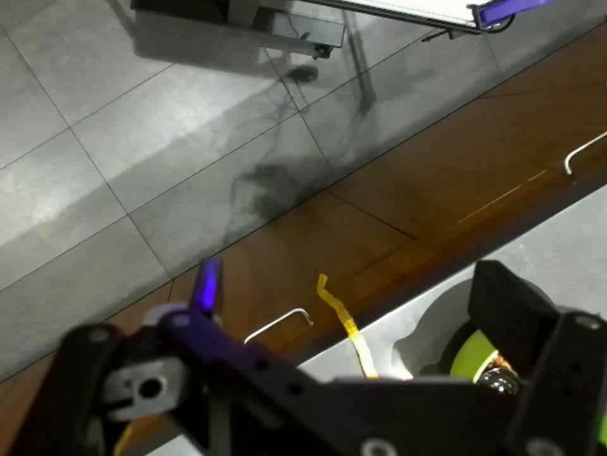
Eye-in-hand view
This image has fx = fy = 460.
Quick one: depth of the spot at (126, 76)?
133.7cm.
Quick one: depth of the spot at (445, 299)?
57.2cm.
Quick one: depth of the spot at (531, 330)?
13.3cm.
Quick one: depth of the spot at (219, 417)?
9.5cm.
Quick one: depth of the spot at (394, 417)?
8.5cm.
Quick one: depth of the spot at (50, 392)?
8.5cm.
